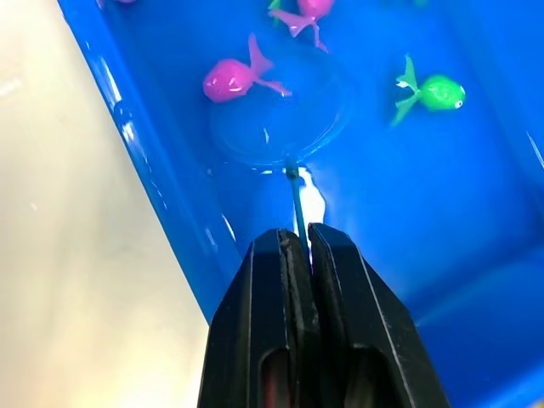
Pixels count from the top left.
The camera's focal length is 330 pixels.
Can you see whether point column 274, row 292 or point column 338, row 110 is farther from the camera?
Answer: Point column 338, row 110, it's more distant.
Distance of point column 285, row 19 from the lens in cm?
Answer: 16.0 centimeters from the camera.
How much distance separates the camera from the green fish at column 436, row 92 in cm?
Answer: That's 16.5 centimeters.
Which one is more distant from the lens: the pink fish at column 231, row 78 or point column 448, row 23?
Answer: Point column 448, row 23 is farther.
